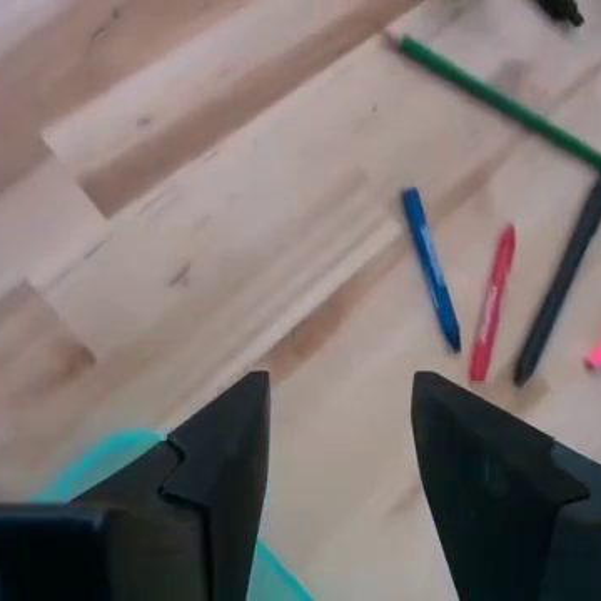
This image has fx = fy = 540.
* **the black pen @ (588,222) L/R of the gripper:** right
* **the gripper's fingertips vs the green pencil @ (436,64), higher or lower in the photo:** lower
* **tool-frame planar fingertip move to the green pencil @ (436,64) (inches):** right 2, up 3
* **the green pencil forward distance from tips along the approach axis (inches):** 9
